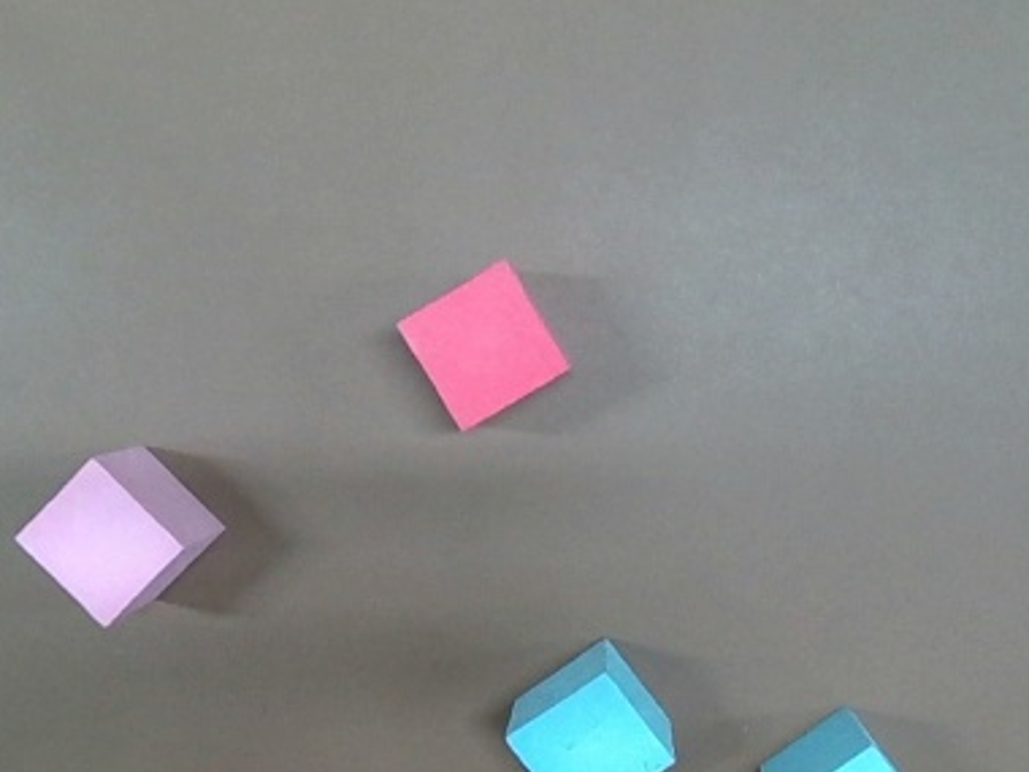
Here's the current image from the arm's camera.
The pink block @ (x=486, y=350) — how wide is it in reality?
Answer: About 5.8 centimeters
